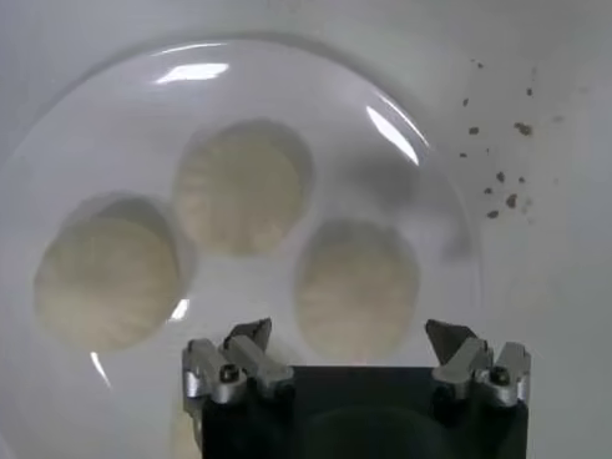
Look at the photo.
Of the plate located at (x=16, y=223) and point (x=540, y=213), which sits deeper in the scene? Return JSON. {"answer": "point (x=540, y=213)"}
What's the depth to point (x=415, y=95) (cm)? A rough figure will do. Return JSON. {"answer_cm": 30}
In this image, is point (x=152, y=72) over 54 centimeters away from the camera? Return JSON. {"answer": false}
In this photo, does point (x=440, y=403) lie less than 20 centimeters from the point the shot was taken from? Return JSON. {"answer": true}
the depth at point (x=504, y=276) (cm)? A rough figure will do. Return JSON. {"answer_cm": 30}
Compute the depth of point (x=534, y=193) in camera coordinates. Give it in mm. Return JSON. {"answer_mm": 305}
